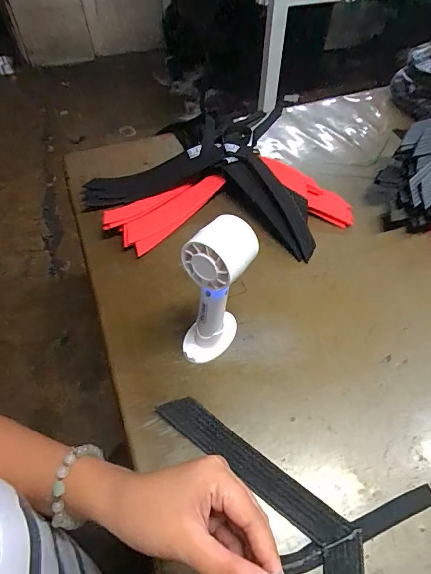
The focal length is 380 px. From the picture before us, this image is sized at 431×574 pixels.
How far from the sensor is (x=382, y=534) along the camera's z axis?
31.4 centimetres

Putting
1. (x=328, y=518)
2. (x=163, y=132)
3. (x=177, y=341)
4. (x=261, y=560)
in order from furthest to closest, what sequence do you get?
(x=163, y=132), (x=177, y=341), (x=328, y=518), (x=261, y=560)

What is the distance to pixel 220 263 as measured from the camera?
0.999ft

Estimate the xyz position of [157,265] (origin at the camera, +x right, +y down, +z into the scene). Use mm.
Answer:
(-77, -28, 498)

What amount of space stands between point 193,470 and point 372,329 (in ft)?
0.92

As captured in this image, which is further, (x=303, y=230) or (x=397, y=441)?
(x=303, y=230)

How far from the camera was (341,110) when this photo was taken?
0.71m

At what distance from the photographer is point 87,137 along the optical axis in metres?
0.61

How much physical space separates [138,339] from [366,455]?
0.871ft

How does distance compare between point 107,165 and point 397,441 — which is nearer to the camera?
point 397,441

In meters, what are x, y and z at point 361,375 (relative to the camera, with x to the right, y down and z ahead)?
(0.156, 0.094, 0.401)

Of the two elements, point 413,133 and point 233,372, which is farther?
point 413,133

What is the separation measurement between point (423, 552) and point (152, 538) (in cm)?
23.0

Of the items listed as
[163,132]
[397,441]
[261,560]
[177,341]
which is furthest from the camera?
[163,132]

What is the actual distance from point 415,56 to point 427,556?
77.8cm

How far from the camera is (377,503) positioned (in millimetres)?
326

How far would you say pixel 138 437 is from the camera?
1.205 ft

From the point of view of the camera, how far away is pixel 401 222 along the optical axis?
0.51 m

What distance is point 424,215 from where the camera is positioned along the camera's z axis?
19.78 inches

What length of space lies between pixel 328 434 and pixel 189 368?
154 millimetres

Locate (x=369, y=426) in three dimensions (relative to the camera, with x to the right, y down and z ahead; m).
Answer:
(0.152, 0.137, 0.369)

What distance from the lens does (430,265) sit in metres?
0.49

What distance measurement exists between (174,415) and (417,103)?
2.253 ft
